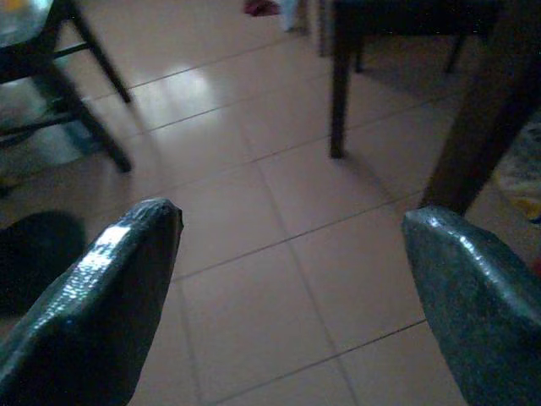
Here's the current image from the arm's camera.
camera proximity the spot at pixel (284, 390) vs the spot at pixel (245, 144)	the spot at pixel (284, 390)
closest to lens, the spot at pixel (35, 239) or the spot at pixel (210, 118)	the spot at pixel (35, 239)
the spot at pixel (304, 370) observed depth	26.8 inches
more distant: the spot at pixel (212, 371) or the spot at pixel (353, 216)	the spot at pixel (353, 216)
